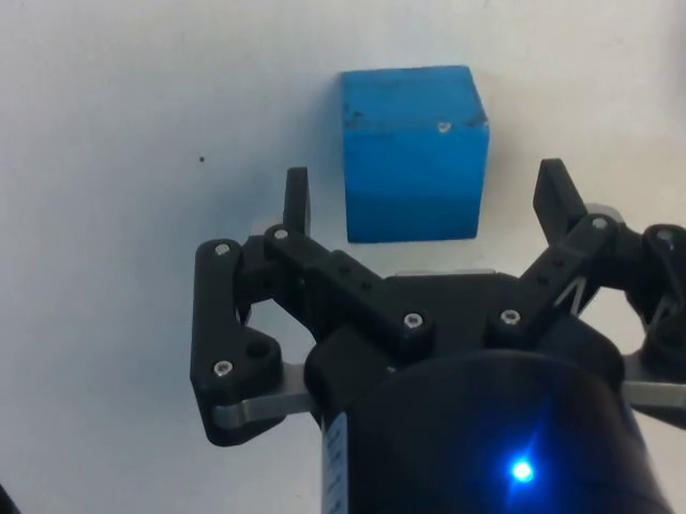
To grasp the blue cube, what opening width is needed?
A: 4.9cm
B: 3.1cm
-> A
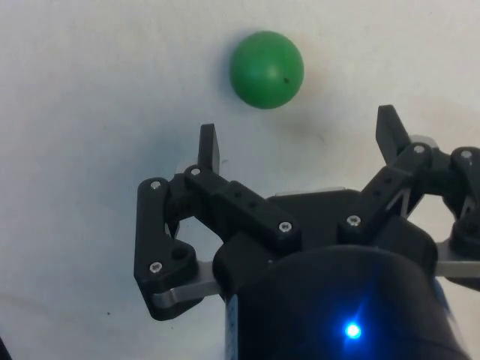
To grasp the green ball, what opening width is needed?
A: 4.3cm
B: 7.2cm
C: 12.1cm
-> A
